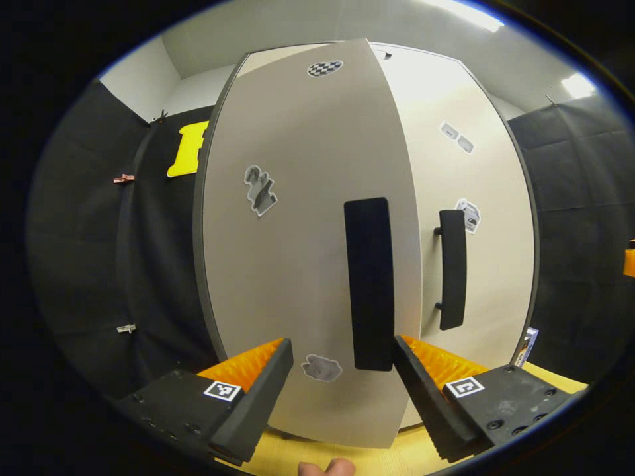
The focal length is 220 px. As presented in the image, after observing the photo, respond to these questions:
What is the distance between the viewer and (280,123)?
0.632 ft

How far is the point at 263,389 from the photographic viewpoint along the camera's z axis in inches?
2.99

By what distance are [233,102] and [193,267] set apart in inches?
26.56

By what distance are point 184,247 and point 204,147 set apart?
1.933 ft

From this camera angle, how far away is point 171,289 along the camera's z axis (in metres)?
0.676

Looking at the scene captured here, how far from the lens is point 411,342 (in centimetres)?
11.7

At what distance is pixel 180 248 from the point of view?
2.293ft

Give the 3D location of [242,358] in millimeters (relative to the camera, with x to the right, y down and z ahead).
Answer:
(-48, 82, 103)

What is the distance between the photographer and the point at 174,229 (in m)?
0.699

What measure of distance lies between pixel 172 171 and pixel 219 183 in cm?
72.8

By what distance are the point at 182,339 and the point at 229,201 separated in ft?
2.733

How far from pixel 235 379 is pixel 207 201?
0.790 ft

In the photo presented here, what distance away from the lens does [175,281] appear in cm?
68.4

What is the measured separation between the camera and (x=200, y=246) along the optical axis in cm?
25.2

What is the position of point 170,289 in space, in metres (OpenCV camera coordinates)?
(-0.592, 0.226, 0.676)

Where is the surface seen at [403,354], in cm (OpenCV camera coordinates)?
(5.2, 8.3, 10.5)

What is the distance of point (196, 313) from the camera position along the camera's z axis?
27.13 inches

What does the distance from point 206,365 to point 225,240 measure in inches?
33.66
